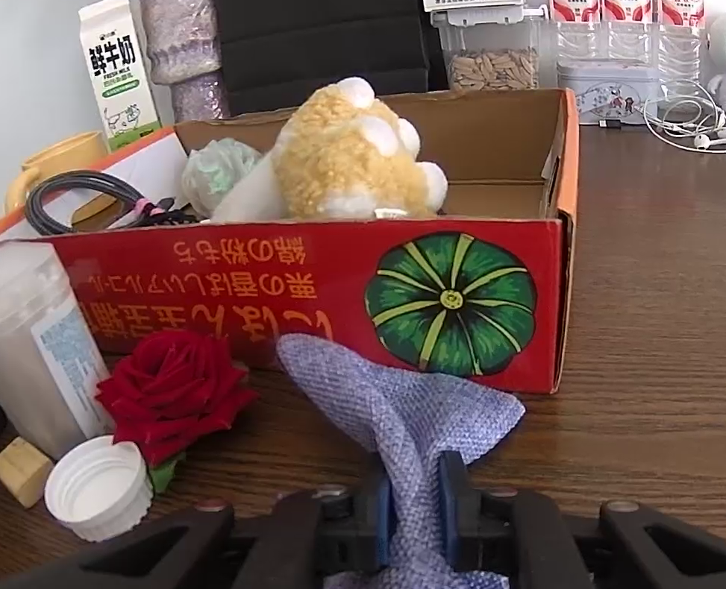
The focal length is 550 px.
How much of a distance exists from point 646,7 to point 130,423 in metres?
0.633

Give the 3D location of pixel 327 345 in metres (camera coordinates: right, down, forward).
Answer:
(-0.011, 0.016, 0.171)

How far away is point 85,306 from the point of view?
0.256 meters

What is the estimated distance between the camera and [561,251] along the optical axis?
0.537ft

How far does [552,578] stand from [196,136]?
18.05 inches

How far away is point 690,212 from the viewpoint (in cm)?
31.4

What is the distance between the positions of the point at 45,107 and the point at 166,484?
981 millimetres

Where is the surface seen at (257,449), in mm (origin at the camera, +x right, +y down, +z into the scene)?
(-40, 57, 198)

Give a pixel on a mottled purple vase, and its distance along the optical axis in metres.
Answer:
(183, 21), 0.615 metres

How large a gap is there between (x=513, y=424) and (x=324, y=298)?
0.265 ft

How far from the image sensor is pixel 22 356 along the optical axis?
177 mm

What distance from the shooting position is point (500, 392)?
0.619ft

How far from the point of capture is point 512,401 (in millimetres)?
186

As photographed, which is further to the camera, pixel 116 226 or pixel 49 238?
pixel 116 226

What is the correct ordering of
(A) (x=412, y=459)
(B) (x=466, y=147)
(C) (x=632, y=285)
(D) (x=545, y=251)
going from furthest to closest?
(B) (x=466, y=147) > (C) (x=632, y=285) > (D) (x=545, y=251) > (A) (x=412, y=459)

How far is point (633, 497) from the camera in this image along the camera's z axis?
148mm

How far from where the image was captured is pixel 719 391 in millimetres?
178

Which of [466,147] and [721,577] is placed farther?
[466,147]
